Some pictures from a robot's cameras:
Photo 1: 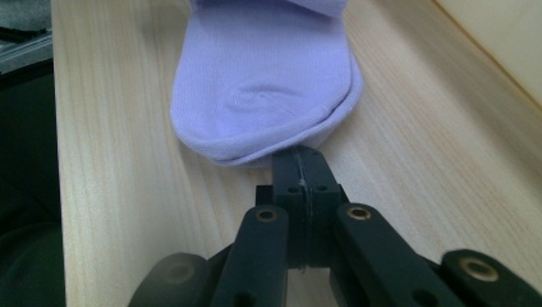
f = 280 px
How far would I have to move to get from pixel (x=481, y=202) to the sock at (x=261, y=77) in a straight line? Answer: About 3.8 in apart.
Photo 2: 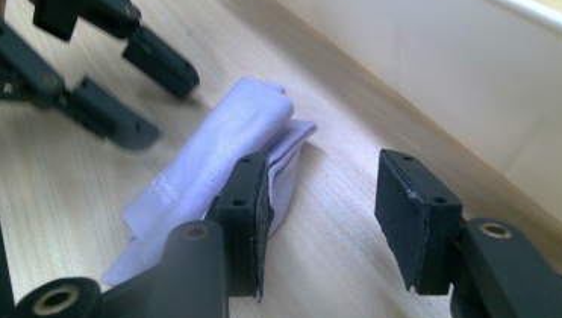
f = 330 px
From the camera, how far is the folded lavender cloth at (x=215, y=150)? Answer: Depth: 5.4 in.
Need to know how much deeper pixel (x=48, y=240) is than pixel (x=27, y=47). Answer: It's 1.5 in deeper.
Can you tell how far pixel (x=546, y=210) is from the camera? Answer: 4.7 in from the camera.
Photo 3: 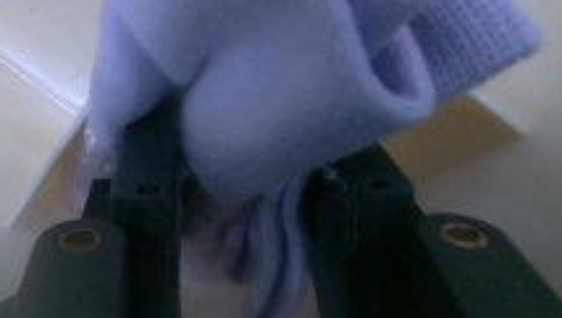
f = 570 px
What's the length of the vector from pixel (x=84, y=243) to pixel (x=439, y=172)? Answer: Approximately 2.1 in.
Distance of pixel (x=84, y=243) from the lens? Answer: 2.7 in or so.
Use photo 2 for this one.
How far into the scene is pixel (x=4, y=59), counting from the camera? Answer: Around 5.1 in.
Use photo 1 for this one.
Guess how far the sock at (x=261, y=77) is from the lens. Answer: It's roughly 4.4 in from the lens.
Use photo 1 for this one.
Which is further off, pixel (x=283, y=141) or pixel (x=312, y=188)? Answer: Pixel (x=283, y=141) is the farther one.
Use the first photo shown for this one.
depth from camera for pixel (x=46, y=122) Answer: Its depth is about 10.7 in.
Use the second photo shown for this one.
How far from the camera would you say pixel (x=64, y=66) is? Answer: 9.6 in or so.
